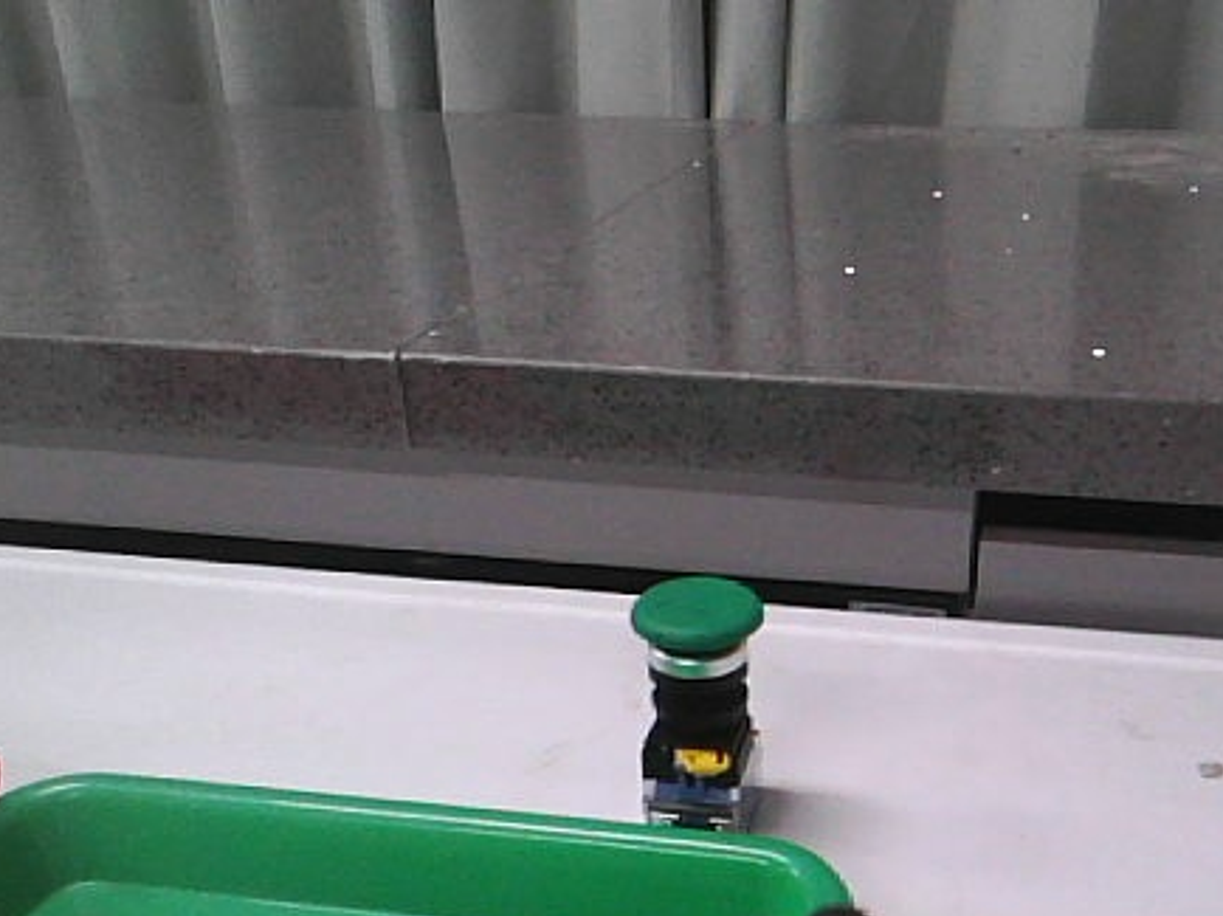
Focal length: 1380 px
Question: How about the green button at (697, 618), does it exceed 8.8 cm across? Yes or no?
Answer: No.

